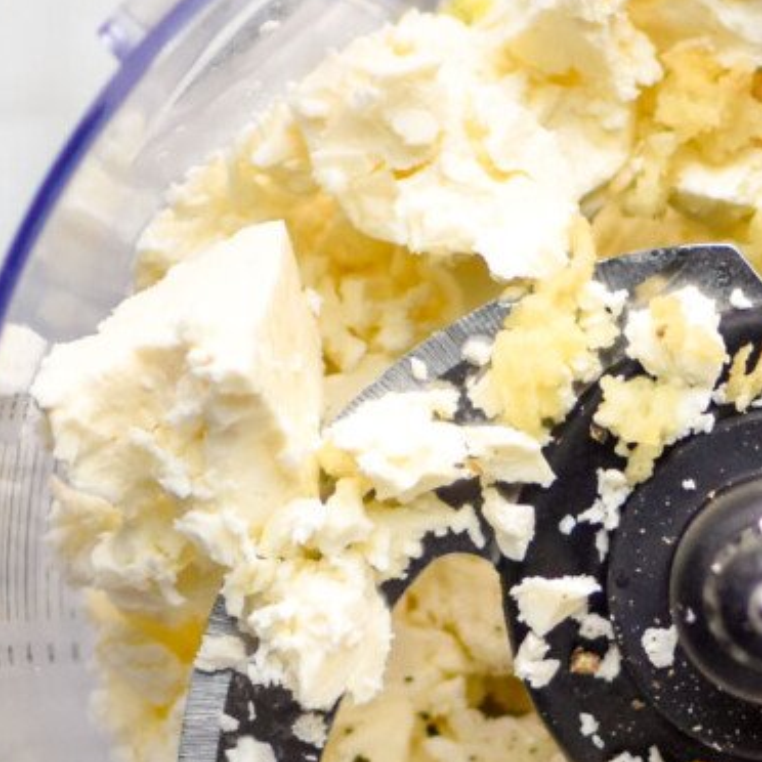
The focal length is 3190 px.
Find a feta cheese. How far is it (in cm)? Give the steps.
Pixel: (183, 425)
Opposite edges: (113, 605), (271, 224)
Size in the image = sqrt((271 - 113)^2 + (605 - 224)^2) = 412 px
Real size: about 4.6 cm
Distance = focal length * real size / size in the image = 3190 * 4.6 / 412 = 35.6 cm
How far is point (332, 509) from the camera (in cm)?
35.3
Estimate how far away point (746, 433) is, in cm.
36.7
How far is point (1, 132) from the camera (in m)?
0.406
